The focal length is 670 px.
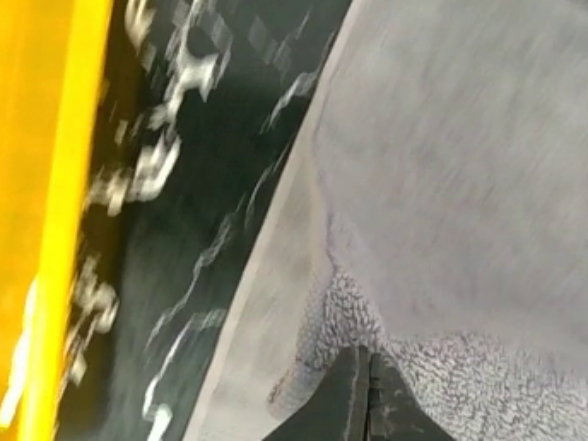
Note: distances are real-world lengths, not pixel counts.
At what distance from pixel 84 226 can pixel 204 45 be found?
106 mm

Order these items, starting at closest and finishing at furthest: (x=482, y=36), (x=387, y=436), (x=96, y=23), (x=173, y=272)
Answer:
(x=387, y=436), (x=96, y=23), (x=173, y=272), (x=482, y=36)

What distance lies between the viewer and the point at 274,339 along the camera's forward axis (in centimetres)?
34.4

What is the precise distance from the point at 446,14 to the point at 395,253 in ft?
0.43

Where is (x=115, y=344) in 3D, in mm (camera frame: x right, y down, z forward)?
(-87, 61, 335)

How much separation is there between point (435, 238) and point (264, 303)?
3.82 inches

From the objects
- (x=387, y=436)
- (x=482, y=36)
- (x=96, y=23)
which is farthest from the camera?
(x=482, y=36)

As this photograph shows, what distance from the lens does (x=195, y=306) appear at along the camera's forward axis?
0.34 m

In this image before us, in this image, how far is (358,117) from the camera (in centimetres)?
35.3

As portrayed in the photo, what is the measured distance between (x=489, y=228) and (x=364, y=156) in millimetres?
80

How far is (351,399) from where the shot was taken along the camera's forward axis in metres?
0.11

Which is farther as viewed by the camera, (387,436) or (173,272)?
(173,272)

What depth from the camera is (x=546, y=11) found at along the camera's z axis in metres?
0.37

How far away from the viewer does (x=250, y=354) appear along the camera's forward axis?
342 mm

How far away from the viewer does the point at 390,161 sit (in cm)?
35.4

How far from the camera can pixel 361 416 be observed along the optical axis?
100 mm

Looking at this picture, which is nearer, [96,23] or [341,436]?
[341,436]

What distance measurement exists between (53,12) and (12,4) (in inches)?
0.69

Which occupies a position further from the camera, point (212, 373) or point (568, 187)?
point (568, 187)

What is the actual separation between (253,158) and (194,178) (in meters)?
0.03

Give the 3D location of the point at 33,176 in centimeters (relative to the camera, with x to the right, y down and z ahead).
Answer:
(-12.1, -1.9, 33.2)

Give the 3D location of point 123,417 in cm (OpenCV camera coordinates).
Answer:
(-8.4, 9.8, 33.4)

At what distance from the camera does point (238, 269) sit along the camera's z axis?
0.34 metres
